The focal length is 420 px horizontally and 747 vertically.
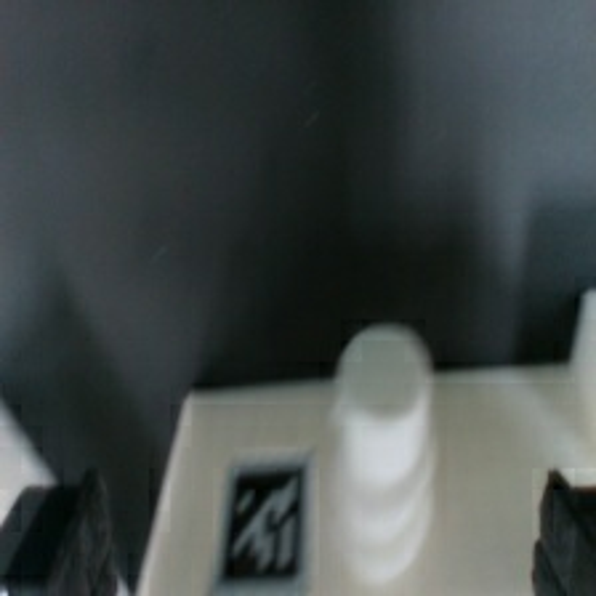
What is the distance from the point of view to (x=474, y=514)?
10.6 cm

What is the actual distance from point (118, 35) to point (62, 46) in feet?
0.05

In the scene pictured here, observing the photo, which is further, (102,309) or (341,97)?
(102,309)

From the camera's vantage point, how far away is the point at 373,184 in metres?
0.11

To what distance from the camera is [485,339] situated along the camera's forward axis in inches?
5.05

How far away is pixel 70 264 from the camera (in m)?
0.13

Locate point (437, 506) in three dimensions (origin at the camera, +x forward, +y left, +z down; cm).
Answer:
(10.8, -3.5, 3.1)

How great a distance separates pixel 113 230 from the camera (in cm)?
12.3

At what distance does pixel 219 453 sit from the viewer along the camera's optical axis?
12.5cm

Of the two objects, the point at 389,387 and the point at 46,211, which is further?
the point at 46,211

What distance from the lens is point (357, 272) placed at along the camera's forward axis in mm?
123

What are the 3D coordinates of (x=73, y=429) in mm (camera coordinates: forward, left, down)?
(148, 80, 27)

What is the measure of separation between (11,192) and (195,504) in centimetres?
7.3

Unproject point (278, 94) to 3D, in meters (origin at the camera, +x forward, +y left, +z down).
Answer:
(0.108, 0.006, -0.029)

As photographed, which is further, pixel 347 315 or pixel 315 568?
pixel 347 315

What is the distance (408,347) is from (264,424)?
49 millimetres

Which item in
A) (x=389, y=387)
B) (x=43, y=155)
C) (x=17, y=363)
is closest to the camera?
(x=389, y=387)

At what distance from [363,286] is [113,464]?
98 millimetres

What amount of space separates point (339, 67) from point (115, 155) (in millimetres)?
62

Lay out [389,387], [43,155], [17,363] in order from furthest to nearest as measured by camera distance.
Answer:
1. [17,363]
2. [43,155]
3. [389,387]

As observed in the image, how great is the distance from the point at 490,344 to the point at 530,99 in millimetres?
43

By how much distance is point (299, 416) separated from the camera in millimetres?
129

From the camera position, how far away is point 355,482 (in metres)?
0.10
